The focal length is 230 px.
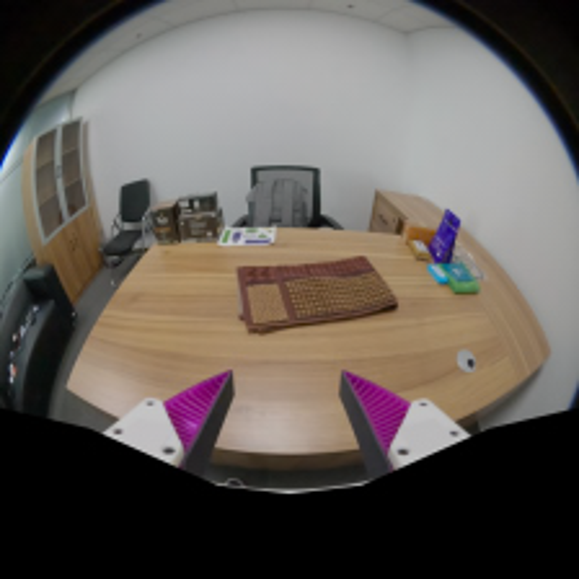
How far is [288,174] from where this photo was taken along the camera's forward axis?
1.221 meters

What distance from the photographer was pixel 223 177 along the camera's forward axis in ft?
5.451

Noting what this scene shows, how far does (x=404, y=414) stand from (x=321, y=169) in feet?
6.225

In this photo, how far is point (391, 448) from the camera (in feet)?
0.212

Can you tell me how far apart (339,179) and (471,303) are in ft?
5.034

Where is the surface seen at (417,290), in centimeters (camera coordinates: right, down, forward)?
(36.0, 0.6, 56.8)

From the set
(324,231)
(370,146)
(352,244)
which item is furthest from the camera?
(370,146)

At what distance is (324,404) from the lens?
0.337 meters

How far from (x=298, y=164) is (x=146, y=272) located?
4.923ft

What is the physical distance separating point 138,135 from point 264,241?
6.064ft

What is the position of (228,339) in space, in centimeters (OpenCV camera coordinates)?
(-12.2, 10.2, 43.4)

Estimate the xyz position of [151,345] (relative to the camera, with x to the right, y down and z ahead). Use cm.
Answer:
(-29.5, 12.0, 40.5)

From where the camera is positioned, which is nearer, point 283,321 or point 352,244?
point 283,321

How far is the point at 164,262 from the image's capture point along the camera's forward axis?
25.32 inches

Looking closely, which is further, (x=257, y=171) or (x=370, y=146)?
(x=370, y=146)

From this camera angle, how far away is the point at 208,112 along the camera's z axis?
1289 millimetres

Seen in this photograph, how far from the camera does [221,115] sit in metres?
1.322

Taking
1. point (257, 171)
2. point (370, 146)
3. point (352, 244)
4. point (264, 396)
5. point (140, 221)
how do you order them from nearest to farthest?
1. point (264, 396)
2. point (352, 244)
3. point (257, 171)
4. point (370, 146)
5. point (140, 221)

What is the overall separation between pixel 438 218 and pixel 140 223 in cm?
247.2

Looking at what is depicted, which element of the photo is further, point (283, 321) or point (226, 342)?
point (283, 321)

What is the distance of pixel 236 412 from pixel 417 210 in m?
1.356

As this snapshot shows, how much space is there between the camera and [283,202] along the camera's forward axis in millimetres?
1139

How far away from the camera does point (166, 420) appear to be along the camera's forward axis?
0.078 metres
